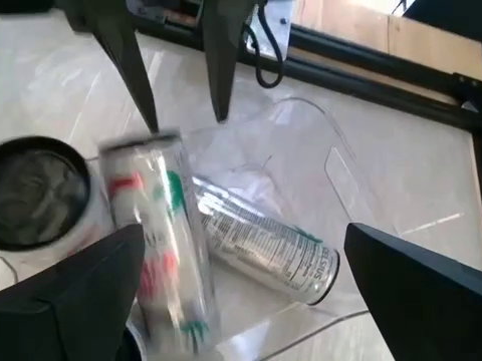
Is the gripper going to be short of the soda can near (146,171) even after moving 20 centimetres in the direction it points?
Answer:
no
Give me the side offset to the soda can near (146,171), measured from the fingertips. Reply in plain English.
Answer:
Measured left/right from the fingertips, the soda can near (146,171) sits 55 millimetres to the left.
